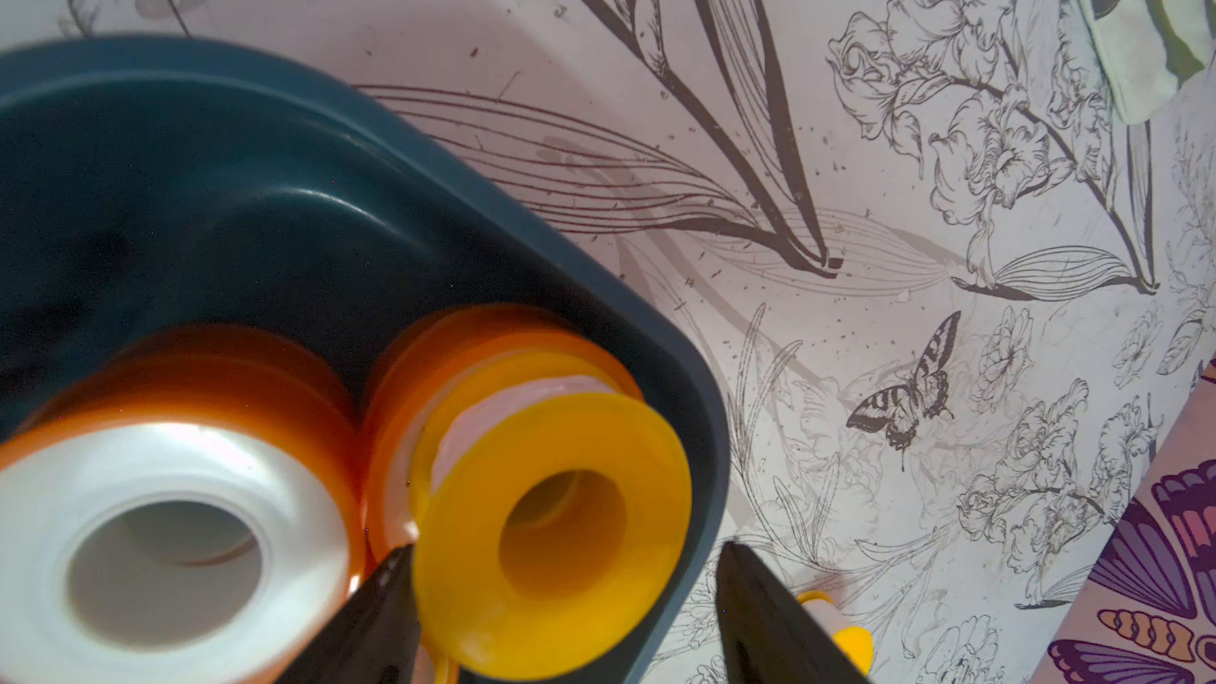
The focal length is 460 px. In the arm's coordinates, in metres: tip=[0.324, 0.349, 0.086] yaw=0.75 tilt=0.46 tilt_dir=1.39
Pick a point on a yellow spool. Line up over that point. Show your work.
Yellow spool: at (520, 591)
Going straight down, the gripper lands at: (572, 575)
Gap right in the picture ~ -0.011 m
Gap up in the picture ~ 0.001 m
Picture right, in the arm's axes = (cos(yaw), sin(yaw)) = (cos(0.75), sin(0.75)) = (0.732, 0.682)
Picture up, in the arm's axes = (-sin(yaw), cos(yaw)) = (-0.682, 0.732)
Move = gap right * picture right + gap up * picture up = -0.011 * (0.732, 0.682) + 0.001 * (-0.682, 0.732) = (-0.009, -0.007) m
New position = tip + move = (0.324, 0.349) + (-0.009, -0.007) = (0.315, 0.342) m
Distance to move = sqrt((-0.009)**2 + (-0.007)**2) = 0.011 m
Already lined up (within 0.02 m)? 0.011 < 0.02, so yes
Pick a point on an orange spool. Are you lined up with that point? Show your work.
Orange spool: at (181, 472)
Going straight down, the gripper lands at: (572, 575)
Gap right in the picture ~ -0.070 m
Gap up in the picture ~ 0.024 m
Picture right, in the arm's axes = (cos(yaw), sin(yaw)) = (cos(0.75), sin(0.75)) = (0.732, 0.682)
Picture up, in the arm's axes = (-sin(yaw), cos(yaw)) = (-0.682, 0.732)
Move = gap right * picture right + gap up * picture up = -0.070 * (0.732, 0.682) + 0.024 * (-0.682, 0.732) = (-0.068, -0.030) m
New position = tip + move = (0.324, 0.349) + (-0.068, -0.030) = (0.256, 0.319) m
Distance to move = sqrt((-0.068)**2 + (-0.030)**2) = 0.074 m
Lined up (within 0.02 m)? 0.074 >= 0.02, so no
